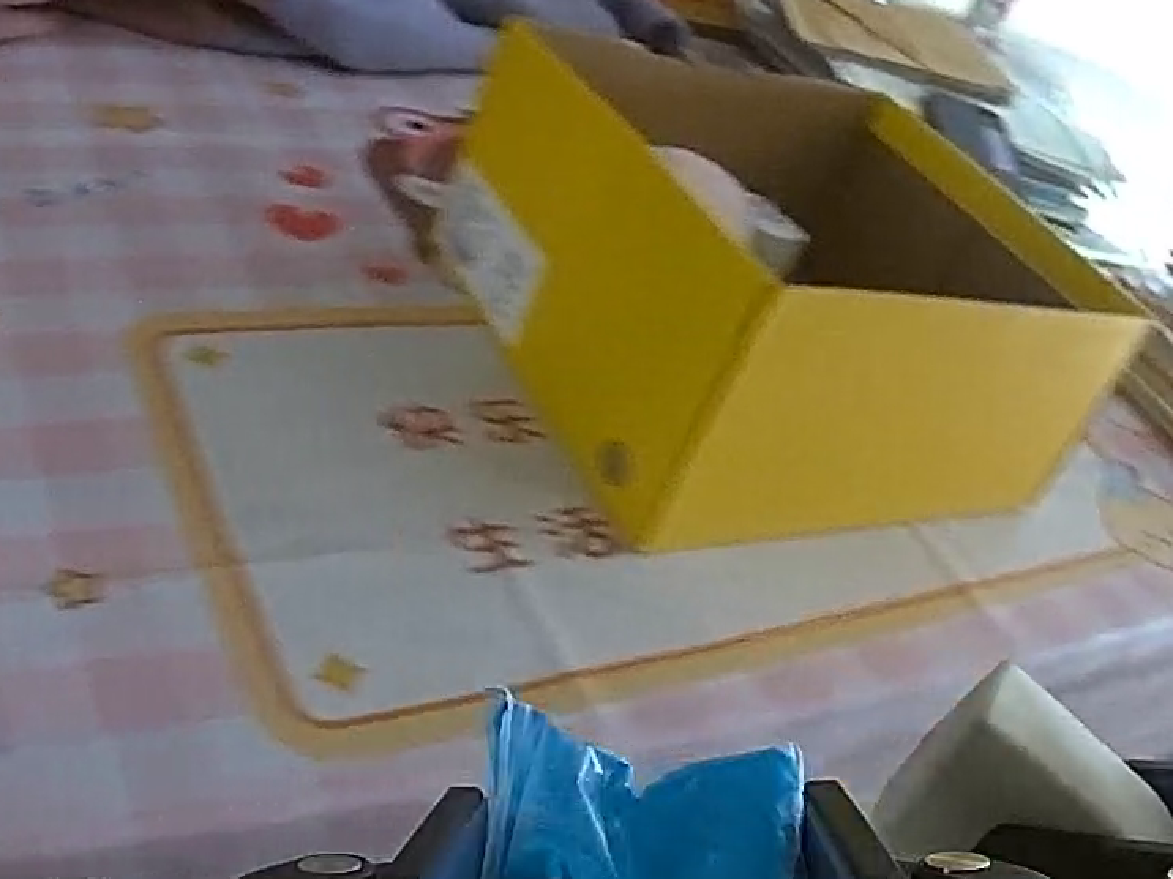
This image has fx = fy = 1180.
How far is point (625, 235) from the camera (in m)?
0.42
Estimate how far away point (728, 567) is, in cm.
44.6
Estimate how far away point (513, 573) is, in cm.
39.9
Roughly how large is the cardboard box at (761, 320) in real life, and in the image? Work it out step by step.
Real span ≈ 30.8 cm
Edges: (446, 259), (1108, 388)
Span in pixels = √((1108 - 446)² + (388 - 259)²) = 674 px
